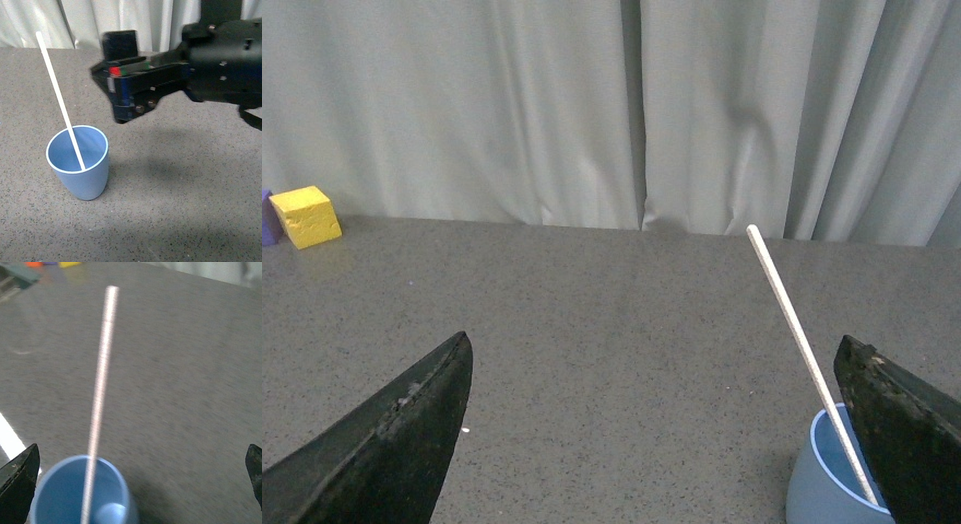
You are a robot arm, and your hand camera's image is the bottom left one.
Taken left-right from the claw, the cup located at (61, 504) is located 5.9 cm to the left.
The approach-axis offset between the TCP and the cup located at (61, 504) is 7.1 cm.
